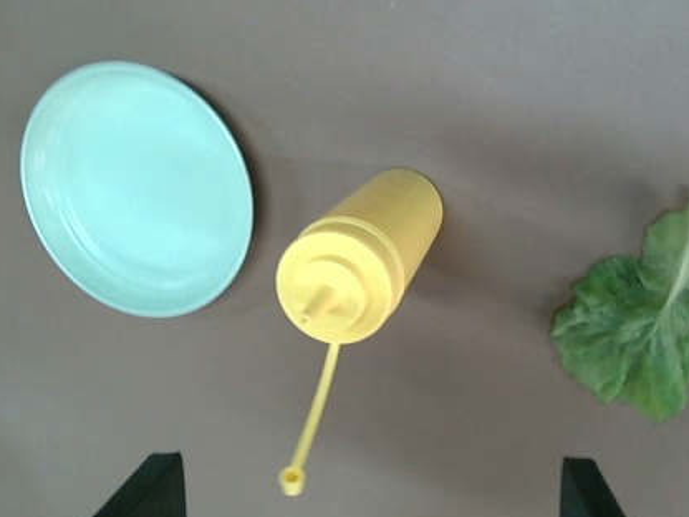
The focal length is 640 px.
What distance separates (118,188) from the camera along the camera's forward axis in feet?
1.758

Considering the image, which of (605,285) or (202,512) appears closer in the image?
(605,285)

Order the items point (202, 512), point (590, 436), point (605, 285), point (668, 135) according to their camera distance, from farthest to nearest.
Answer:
point (202, 512)
point (590, 436)
point (605, 285)
point (668, 135)

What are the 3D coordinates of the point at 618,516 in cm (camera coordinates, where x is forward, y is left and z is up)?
(11.9, -5.3, -5.0)

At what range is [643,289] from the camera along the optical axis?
427 millimetres

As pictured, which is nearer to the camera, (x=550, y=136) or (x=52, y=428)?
(x=550, y=136)

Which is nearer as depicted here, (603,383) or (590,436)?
(603,383)

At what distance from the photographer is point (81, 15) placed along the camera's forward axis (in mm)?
509

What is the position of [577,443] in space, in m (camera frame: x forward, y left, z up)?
(0.487, -0.182, -0.145)

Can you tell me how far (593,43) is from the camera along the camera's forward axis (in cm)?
39.6

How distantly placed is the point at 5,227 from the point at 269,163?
0.263 meters

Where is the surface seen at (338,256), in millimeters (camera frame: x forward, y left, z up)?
(319, 2, 1)

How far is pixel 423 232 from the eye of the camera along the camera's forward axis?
0.398 meters

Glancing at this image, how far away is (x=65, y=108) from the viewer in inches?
20.35

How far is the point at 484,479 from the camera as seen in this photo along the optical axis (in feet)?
1.715

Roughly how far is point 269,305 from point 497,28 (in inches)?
10.98

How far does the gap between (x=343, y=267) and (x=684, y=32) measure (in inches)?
10.54

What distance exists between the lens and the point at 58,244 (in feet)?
1.825

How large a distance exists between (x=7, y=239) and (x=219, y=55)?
27.0cm

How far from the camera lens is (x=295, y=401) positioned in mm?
557

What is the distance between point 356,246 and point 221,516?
1.362 ft

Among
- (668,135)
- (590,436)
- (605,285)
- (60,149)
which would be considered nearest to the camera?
(668,135)

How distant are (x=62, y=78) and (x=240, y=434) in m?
0.332
